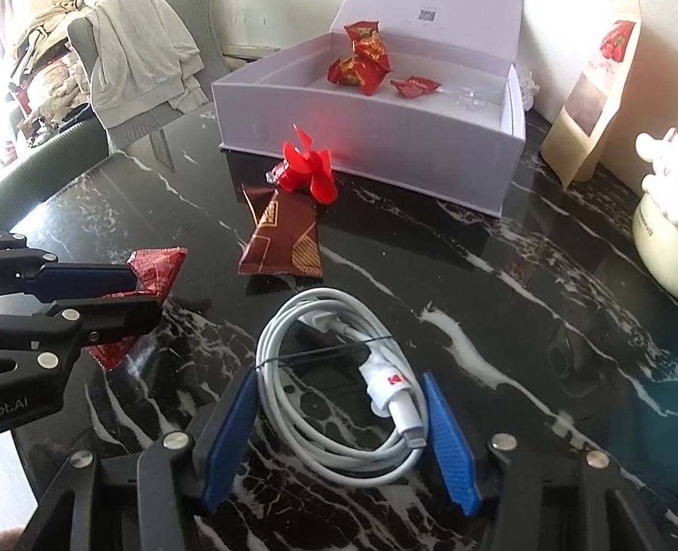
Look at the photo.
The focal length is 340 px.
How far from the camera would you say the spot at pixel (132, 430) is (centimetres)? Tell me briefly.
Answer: Relative to the camera, the spot at pixel (132, 430) sits at a depth of 11.9 centimeters.
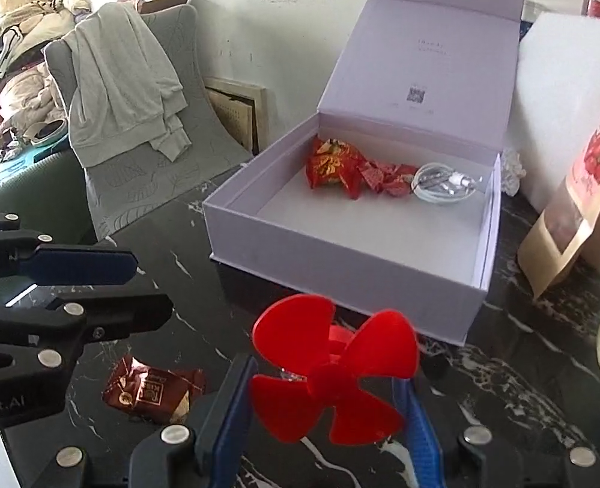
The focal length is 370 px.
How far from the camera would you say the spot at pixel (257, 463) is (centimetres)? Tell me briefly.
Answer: Relative to the camera, the spot at pixel (257, 463) sits at a depth of 18.9 centimeters.
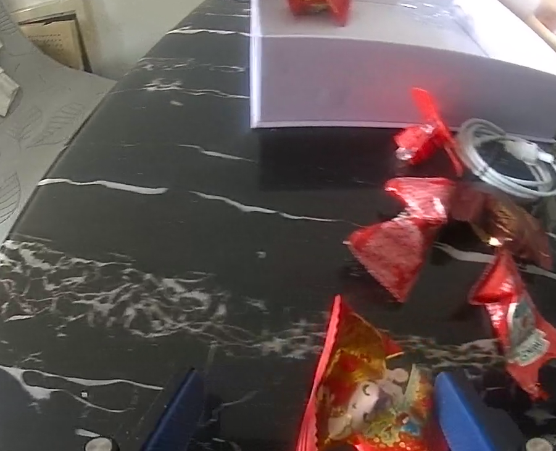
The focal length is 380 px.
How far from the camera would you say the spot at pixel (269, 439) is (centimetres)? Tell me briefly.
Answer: Relative to the camera, the spot at pixel (269, 439) sits at a depth of 12.1 centimeters.
